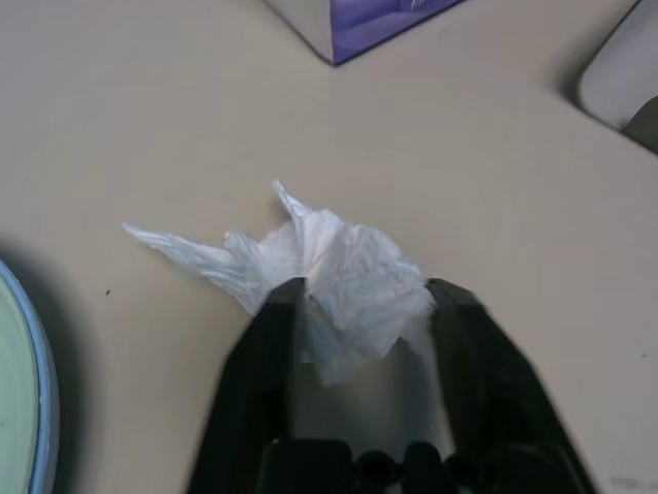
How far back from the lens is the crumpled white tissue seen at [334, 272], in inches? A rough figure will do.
5 inches
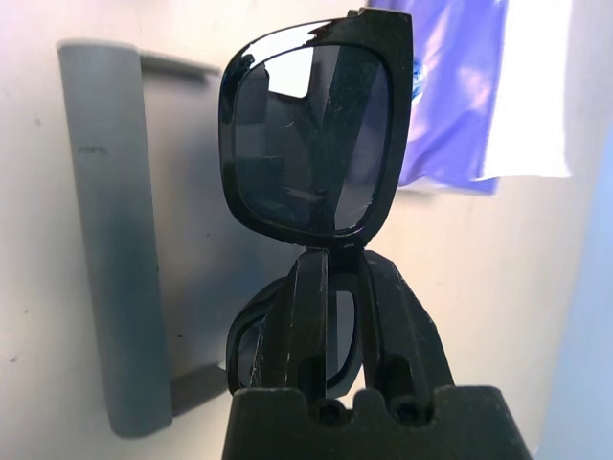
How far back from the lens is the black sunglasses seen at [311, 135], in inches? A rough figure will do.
4 inches
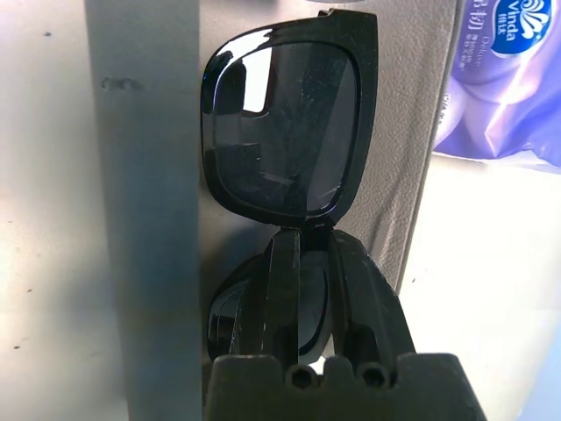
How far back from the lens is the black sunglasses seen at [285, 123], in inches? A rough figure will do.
4 inches
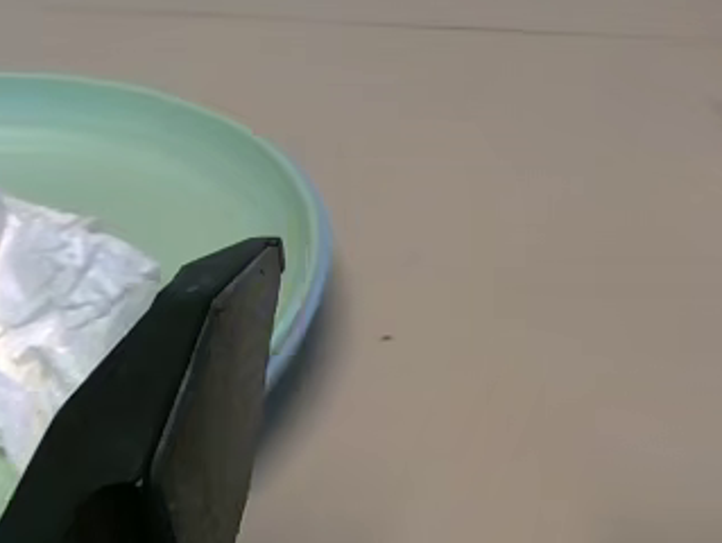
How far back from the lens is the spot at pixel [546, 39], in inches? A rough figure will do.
16 inches
